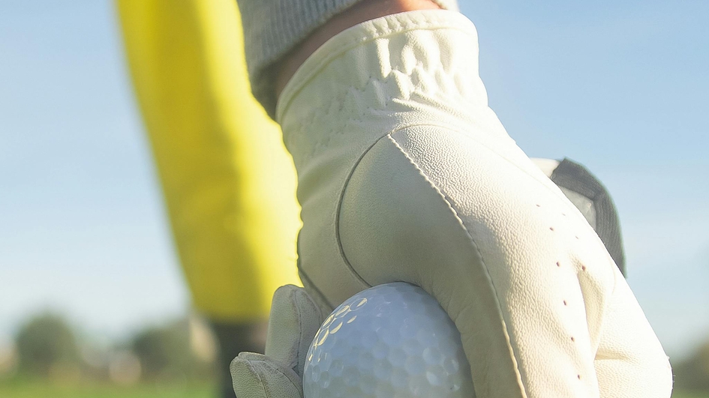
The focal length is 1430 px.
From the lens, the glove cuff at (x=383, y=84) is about 0.345 m away.
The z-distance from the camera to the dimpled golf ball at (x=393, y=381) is 0.306 m.
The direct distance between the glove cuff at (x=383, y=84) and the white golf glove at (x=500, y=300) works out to 0.070 m.
